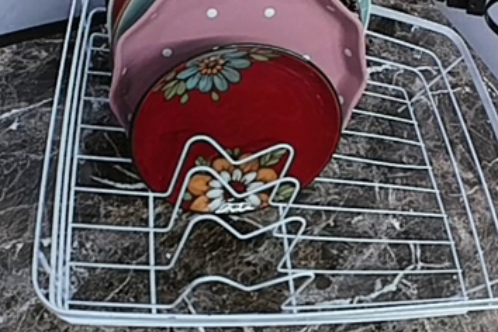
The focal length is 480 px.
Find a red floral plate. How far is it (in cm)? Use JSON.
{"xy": [251, 96], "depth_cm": 33.7}
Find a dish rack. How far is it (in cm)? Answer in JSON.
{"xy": [404, 232], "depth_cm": 47.0}
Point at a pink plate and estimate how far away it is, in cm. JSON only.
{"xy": [241, 2], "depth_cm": 31.7}
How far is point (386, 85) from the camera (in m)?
0.576
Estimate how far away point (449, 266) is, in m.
0.469
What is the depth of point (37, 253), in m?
0.332
